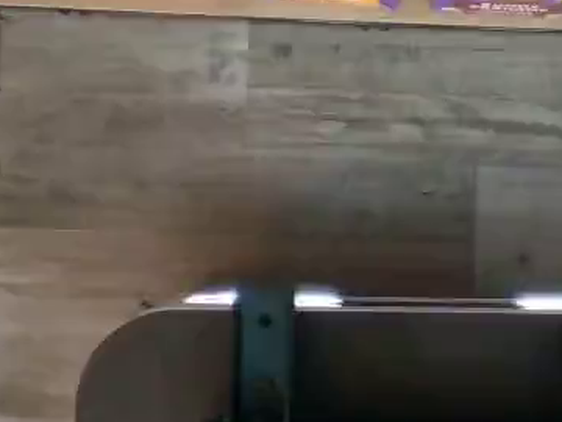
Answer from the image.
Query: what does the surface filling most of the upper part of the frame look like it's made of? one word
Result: Wood
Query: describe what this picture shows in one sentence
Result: A blurry wrist-camera view of a grey-brown wood-look floor, with a dark rounded-corner object with bright spots along its edge at the bottom and a pale strip with bits of purple packaging at the top.
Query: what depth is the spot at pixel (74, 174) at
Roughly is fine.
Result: ~102 centimetres
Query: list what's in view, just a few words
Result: wood-look floor, dark rounded object, teal strip, pale edge, purple items
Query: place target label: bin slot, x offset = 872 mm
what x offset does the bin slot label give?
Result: The bin slot label gives an x offset of 872 mm.
